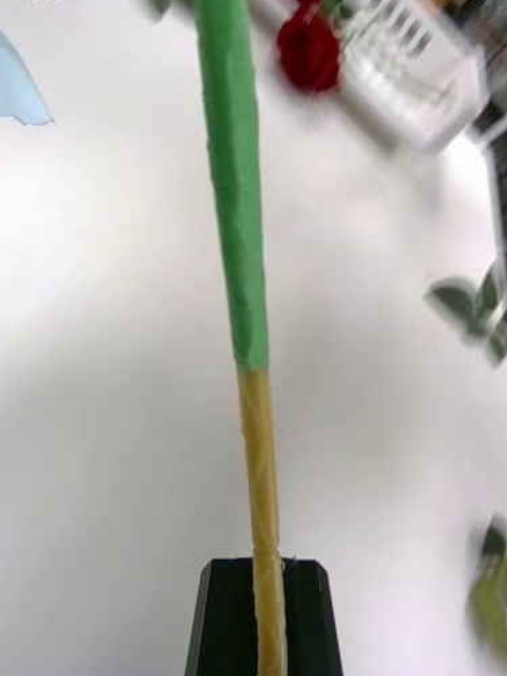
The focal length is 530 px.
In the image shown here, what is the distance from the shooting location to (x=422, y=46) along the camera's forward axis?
815mm

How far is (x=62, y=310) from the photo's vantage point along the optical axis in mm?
287

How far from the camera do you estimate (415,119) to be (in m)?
0.785

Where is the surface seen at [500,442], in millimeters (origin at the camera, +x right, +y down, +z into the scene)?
(237, 100, 505)

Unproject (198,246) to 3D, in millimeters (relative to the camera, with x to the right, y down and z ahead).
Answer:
(-39, -65, 376)

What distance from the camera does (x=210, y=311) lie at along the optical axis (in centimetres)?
35.4

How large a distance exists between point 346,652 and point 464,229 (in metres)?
0.593

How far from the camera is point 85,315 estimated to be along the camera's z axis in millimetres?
294

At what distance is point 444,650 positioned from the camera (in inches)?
13.36

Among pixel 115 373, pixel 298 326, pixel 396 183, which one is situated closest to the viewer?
pixel 115 373

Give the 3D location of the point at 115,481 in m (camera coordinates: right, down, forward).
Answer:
(-0.067, 0.069, 0.262)

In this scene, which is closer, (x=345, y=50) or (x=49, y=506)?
(x=49, y=506)

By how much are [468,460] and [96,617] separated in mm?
339

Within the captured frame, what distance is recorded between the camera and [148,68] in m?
0.444

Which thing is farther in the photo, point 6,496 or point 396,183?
point 396,183

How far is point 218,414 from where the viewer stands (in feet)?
1.044

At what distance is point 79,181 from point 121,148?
5.6 cm

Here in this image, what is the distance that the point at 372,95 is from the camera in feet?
2.134

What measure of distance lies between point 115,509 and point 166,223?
0.196 meters

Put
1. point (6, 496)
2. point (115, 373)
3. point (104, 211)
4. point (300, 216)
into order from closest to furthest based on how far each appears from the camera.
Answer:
1. point (6, 496)
2. point (115, 373)
3. point (104, 211)
4. point (300, 216)

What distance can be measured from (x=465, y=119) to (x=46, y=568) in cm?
67.9

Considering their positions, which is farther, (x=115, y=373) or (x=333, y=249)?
(x=333, y=249)

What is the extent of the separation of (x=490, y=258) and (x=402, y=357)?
0.353m
